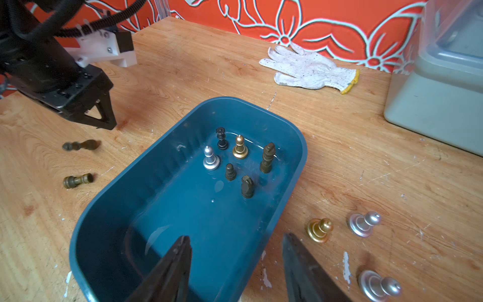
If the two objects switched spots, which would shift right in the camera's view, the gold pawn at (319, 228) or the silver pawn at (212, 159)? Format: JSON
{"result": "the silver pawn"}
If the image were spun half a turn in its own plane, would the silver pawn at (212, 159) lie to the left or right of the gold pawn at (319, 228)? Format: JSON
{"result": "right"}
